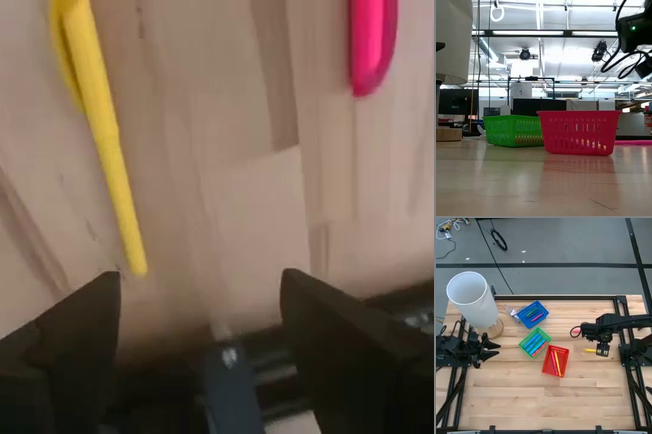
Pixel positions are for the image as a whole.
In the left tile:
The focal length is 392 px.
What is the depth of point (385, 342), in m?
0.067
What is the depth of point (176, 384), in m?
0.224
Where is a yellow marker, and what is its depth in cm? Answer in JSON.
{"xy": [100, 121], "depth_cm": 16.2}
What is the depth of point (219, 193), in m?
0.194
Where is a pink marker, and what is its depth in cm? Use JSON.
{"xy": [372, 42], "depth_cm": 15.6}
